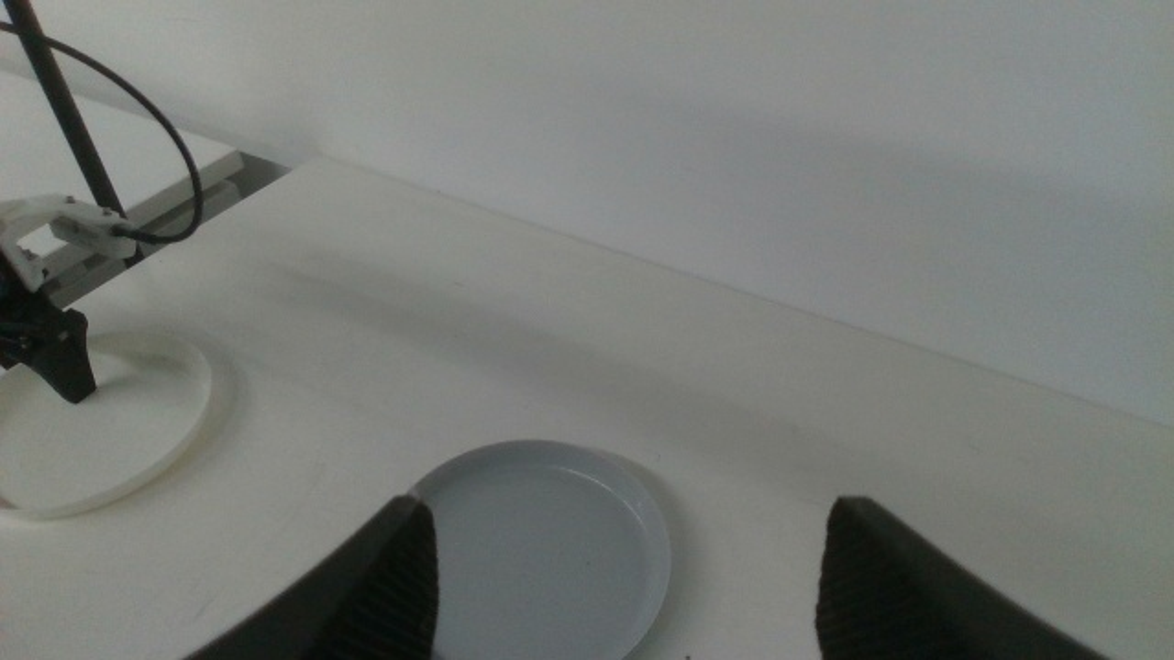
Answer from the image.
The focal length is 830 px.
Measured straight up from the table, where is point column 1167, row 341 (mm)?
70 mm
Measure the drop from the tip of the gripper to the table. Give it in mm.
348 mm
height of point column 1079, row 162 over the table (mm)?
184 mm
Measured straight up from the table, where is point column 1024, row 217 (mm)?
136 mm
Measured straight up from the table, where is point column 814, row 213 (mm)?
97 mm
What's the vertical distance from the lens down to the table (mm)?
449 mm
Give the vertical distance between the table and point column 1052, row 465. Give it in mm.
0 mm
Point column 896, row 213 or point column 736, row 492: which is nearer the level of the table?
Point column 736, row 492
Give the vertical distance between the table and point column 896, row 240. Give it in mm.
92 mm
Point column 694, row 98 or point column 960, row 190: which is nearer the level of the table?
Point column 960, row 190
